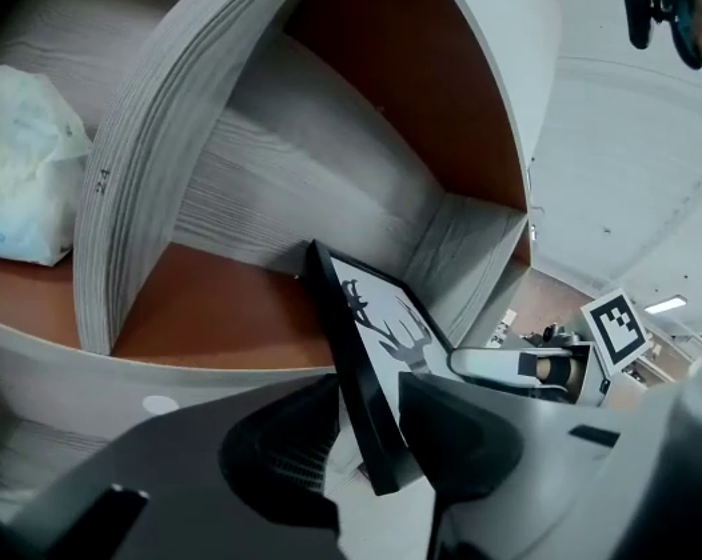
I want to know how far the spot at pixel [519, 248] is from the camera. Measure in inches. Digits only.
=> 12.4
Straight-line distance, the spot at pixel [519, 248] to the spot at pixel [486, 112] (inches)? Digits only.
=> 12.7
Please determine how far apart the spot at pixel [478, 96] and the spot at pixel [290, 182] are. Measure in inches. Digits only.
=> 6.7
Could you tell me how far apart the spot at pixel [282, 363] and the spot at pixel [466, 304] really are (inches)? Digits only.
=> 9.2
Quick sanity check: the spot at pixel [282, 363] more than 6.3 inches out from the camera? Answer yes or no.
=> no
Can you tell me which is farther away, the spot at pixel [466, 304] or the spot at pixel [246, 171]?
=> spot at pixel [466, 304]
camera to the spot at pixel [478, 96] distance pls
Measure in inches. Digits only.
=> 3.7
